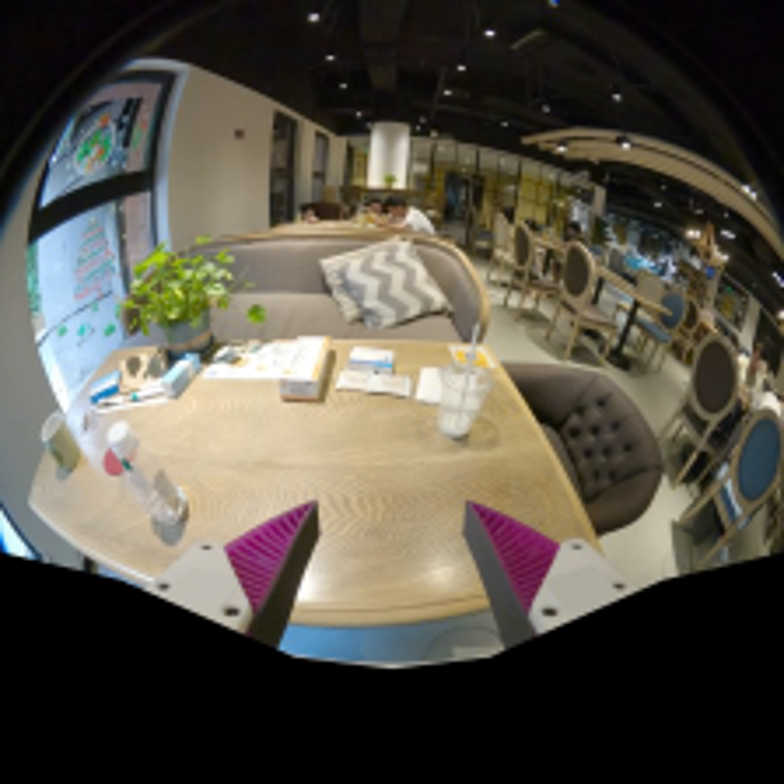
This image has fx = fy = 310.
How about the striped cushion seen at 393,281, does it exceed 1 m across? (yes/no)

No

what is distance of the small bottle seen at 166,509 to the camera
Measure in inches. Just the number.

11.8

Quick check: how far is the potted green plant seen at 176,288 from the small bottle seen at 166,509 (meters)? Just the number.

0.450

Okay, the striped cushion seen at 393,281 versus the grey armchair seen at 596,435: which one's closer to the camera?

grey armchair

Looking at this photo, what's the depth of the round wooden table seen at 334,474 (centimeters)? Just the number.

43.5

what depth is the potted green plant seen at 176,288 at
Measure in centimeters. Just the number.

49.8

